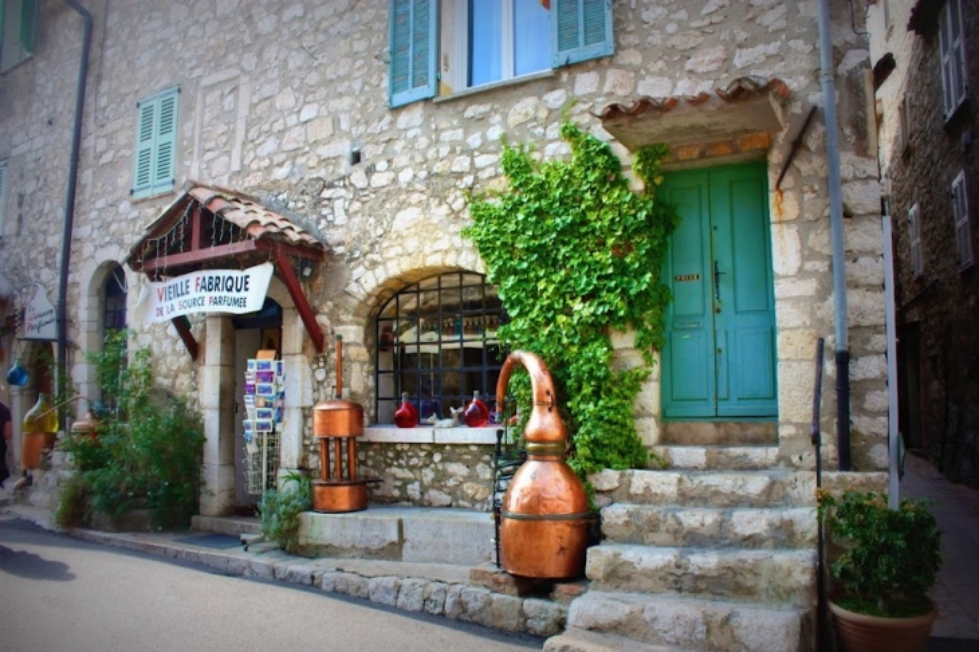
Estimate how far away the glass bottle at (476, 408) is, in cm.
649.6
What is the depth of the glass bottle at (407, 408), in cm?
684.2
